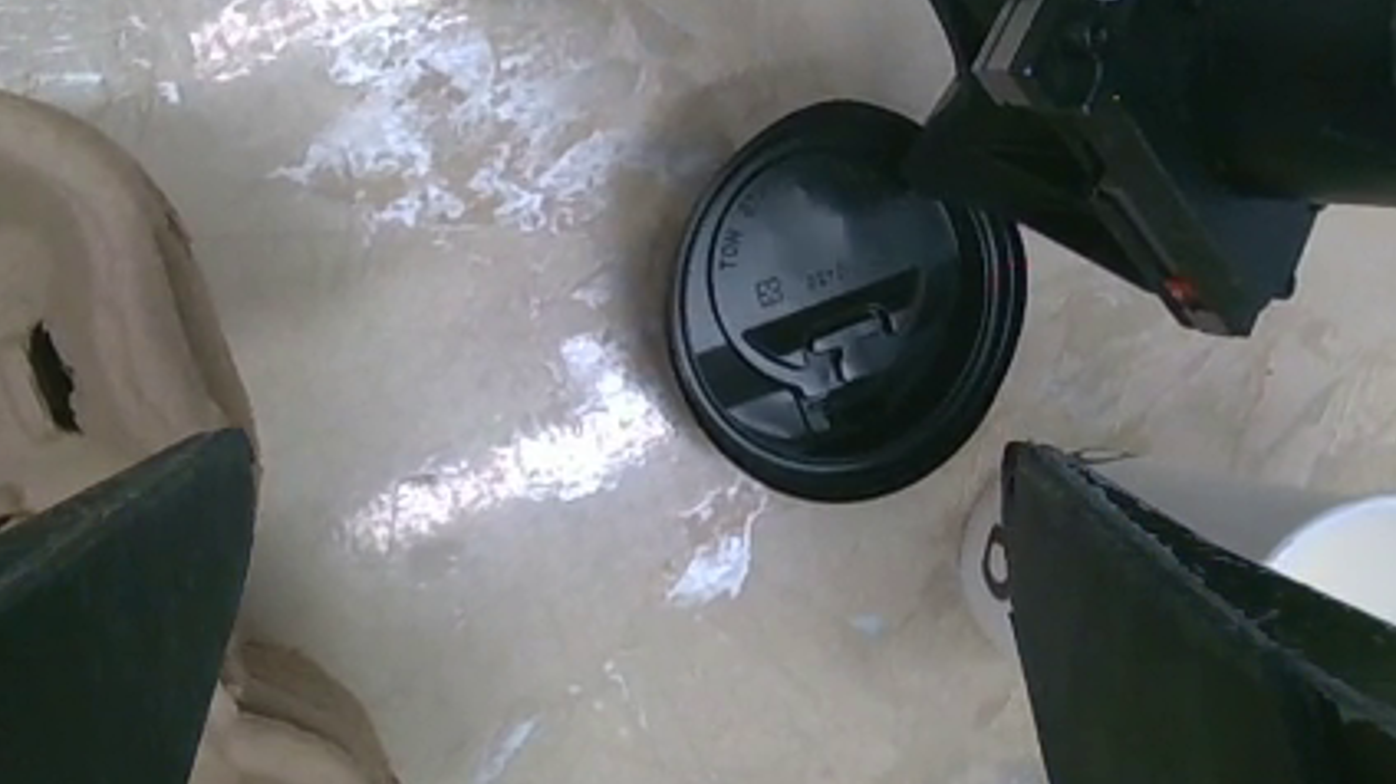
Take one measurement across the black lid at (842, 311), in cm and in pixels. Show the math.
Physical size ≈ 9.2 cm
Edge pixels: (715, 184), (967, 435)
Apparent size = √((967 - 715)² + (435 - 184)²) = 356 px
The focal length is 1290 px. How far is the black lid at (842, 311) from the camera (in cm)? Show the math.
Distance = focal length · physical size / apparent size = 1290 · 9.2 / 356 = 33.3 cm
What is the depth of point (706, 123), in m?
0.320
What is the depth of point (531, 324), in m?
0.308
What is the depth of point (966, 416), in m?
0.325
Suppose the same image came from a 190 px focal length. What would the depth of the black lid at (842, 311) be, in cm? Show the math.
Distance = focal length · physical size / apparent size = 190 · 9.2 / 356 = 4.9 cm
